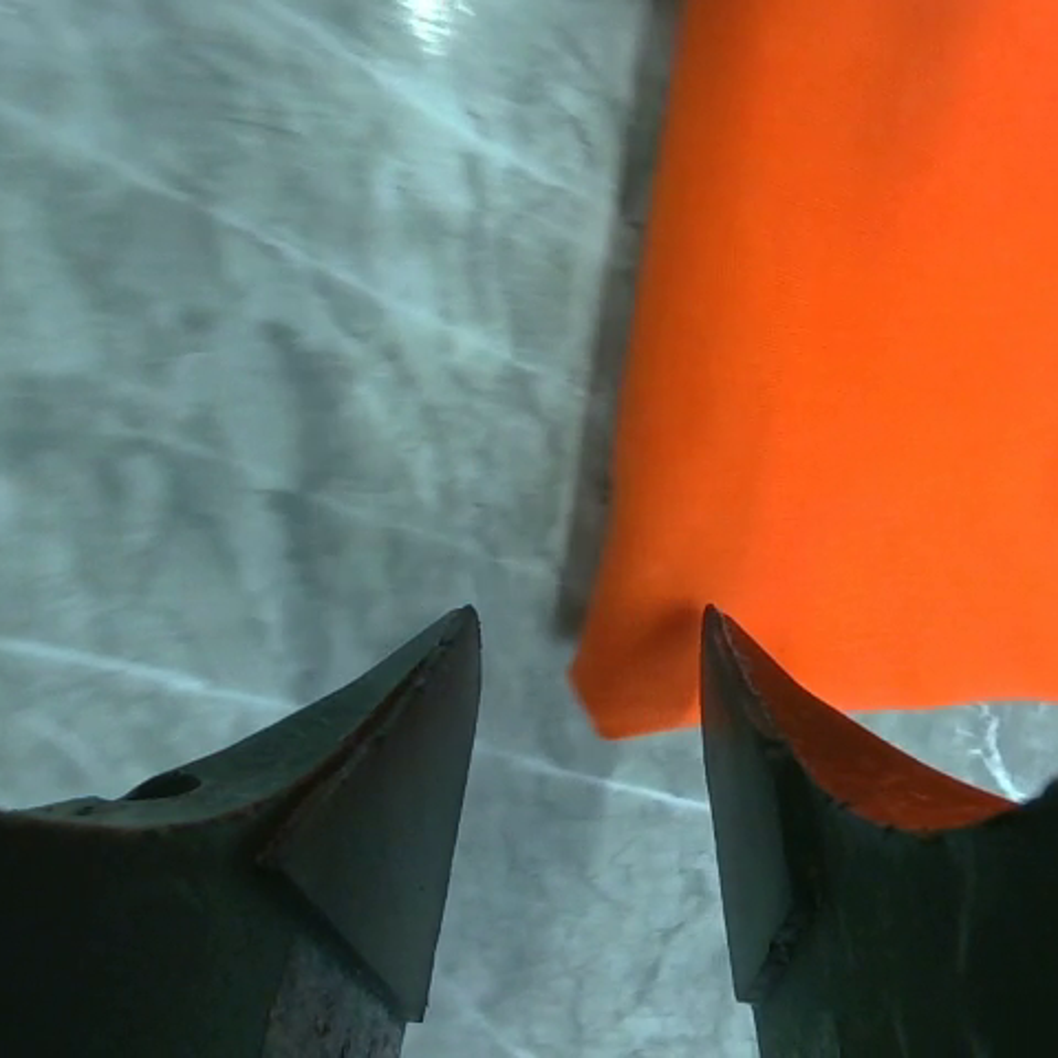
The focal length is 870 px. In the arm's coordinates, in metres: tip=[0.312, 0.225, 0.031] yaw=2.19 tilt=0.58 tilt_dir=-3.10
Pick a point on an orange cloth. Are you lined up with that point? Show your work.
Orange cloth: at (964, 402)
Going straight down, the gripper lands at: (555, 582)
Gap right in the picture ≈ 0.080 m
Gap up in the picture ≈ 0.030 m
Picture right, in the arm's axes = (cos(yaw), sin(yaw)) = (cos(2.19), sin(2.19)) = (-0.580, 0.814)
Picture up, in the arm's axes = (-sin(yaw), cos(yaw)) = (-0.814, -0.580)
Move = gap right × picture right + gap up × picture up = 0.080 × (-0.580, 0.814) + 0.030 × (-0.814, -0.580) = (-0.071, 0.048) m
Goal = tip + move = (0.312, 0.225) + (-0.071, 0.048) = (0.241, 0.273) m
Length of the move = √((-0.071)² + 0.048²) = 0.086 m
Lined up (within 0.02 m)? 0.086 ≥ 0.02, so no
